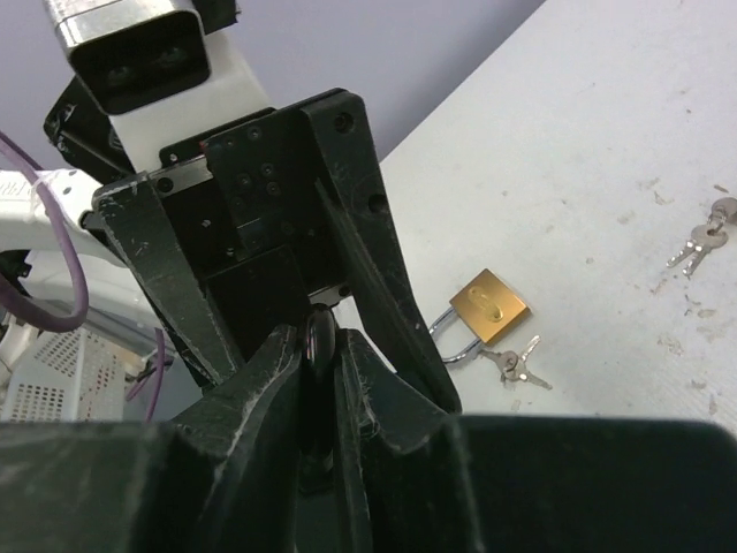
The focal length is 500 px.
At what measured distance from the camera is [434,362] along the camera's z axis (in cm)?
17.5

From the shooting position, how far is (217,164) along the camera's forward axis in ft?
0.599

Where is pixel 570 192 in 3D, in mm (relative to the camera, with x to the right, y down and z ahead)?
(198, -82, 509)

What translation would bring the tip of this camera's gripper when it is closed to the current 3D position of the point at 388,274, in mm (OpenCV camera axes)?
(23, -19, 35)

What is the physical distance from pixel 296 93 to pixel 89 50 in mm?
572

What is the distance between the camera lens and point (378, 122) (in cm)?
75.3

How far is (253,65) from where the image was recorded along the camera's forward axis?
0.645m

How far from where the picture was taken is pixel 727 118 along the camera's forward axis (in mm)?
451

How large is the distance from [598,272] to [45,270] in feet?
1.628

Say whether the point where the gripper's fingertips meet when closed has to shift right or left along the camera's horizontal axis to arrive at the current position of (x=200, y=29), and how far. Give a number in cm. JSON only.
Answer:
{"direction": "left", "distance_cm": 3.9}

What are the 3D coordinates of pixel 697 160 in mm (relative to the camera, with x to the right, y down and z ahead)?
(280, -99, 447)

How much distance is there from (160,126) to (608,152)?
1.494 feet

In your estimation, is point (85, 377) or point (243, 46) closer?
point (243, 46)

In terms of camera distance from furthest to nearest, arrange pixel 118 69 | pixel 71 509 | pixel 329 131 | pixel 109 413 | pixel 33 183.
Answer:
pixel 109 413
pixel 33 183
pixel 329 131
pixel 118 69
pixel 71 509

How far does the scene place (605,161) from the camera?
50.4 centimetres

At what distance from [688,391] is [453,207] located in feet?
1.021

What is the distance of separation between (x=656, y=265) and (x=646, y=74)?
0.757 ft

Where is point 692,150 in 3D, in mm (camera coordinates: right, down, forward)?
(281, -110, 455)

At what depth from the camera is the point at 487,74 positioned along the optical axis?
0.697 metres

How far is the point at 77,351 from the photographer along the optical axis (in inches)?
34.95

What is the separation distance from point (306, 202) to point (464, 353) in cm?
31.2

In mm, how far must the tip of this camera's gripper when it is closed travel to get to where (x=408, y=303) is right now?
44

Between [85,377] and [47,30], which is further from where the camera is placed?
[85,377]

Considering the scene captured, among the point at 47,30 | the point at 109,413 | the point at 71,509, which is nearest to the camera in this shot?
the point at 71,509

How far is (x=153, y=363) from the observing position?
79.3 centimetres

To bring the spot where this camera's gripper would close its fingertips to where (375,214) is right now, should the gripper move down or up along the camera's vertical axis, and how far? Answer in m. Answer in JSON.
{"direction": "up", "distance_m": 0.041}

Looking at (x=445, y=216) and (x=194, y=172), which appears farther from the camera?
(x=445, y=216)
